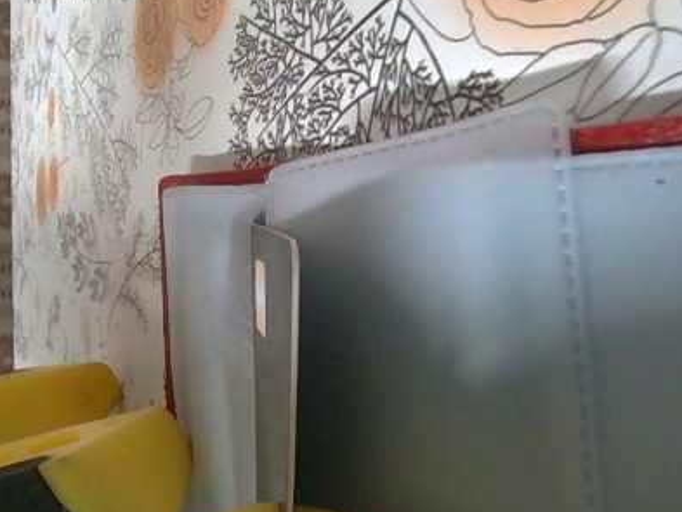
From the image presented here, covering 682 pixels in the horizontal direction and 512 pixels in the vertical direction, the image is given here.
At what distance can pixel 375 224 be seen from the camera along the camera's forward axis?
0.096 metres

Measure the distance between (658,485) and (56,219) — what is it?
0.326 meters

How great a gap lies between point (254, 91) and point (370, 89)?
0.042 m

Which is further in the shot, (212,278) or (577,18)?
(212,278)

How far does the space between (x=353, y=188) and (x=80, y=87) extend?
22.3cm

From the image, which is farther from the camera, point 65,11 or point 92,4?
point 65,11

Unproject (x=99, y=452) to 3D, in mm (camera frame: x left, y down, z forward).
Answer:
(46, 37, 123)

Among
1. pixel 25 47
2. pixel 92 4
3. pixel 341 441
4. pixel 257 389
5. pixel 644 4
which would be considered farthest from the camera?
pixel 25 47

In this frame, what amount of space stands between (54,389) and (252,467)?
12.4 cm

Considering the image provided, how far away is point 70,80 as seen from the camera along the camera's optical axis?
0.300 m

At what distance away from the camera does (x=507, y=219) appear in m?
0.078

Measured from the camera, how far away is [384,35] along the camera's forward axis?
0.337ft

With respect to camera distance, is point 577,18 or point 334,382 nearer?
point 577,18

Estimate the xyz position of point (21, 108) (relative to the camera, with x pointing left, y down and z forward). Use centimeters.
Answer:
(21.3, -9.9, 43.7)

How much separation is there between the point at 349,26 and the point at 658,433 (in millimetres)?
76

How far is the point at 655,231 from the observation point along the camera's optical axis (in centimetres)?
6.4

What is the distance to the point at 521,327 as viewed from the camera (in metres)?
0.077

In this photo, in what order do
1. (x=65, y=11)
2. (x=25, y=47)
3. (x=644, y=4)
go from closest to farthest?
(x=644, y=4)
(x=65, y=11)
(x=25, y=47)

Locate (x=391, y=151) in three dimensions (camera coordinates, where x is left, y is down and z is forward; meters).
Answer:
(-0.007, -0.014, 0.094)

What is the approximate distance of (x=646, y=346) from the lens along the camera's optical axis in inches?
2.58

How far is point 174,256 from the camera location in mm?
144

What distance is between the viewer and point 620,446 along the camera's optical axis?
0.224ft

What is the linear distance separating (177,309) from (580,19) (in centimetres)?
10.1
